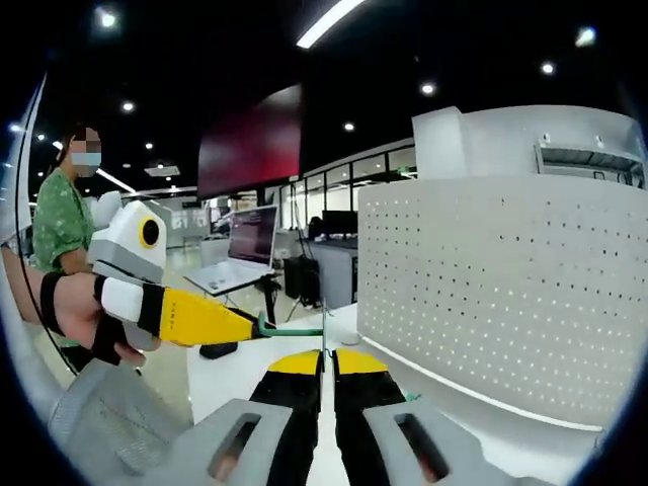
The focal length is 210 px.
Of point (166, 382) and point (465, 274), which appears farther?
point (166, 382)

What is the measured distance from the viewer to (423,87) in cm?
174.8

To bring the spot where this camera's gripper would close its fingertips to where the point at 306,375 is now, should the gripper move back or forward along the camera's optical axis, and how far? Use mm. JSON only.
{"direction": "back", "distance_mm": 50}

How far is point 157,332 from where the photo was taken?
7.6 centimetres

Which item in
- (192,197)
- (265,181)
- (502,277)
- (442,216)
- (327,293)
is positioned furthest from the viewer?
(192,197)

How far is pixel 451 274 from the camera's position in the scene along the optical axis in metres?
0.309

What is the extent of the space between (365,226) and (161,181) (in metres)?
6.656

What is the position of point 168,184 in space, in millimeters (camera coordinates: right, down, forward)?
(-4602, -1906, 4718)

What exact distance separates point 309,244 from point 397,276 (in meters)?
2.463

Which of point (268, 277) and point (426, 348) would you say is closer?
point (426, 348)

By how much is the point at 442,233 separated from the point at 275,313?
7.827 ft

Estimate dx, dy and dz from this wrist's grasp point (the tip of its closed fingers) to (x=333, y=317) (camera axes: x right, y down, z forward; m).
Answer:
(0.007, 0.154, 0.521)

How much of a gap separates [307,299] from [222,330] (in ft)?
8.808

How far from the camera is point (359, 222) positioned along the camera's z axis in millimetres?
490

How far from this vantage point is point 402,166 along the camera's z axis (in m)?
3.605

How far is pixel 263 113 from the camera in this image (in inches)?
24.44

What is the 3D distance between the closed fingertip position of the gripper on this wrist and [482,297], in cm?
26.3

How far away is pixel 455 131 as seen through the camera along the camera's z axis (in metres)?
1.992

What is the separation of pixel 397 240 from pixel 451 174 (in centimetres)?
240.8

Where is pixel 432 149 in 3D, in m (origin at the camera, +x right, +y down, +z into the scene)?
(1.364, -1.315, 2.314)

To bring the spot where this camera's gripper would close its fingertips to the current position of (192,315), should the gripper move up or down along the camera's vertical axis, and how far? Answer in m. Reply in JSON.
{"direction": "up", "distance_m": 0.025}

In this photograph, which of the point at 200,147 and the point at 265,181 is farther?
the point at 200,147

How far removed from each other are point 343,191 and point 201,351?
4.876 m

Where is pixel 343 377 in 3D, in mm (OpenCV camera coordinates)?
(7, 53, 78)

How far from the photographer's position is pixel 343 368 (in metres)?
0.084

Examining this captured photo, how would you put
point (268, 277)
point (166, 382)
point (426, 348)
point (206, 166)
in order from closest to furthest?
point (426, 348) < point (268, 277) < point (206, 166) < point (166, 382)

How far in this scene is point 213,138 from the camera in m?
0.756
